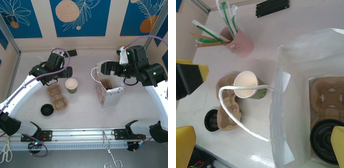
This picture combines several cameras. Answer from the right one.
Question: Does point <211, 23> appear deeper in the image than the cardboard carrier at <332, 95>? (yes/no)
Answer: Yes.

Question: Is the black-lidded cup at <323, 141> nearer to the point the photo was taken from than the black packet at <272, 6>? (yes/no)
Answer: Yes.

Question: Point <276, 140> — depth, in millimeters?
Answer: About 200 millimeters.

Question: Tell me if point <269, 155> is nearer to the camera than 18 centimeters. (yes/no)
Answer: No.

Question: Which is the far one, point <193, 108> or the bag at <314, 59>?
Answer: Point <193, 108>.

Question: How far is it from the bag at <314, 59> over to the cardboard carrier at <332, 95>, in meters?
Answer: About 0.196 meters.

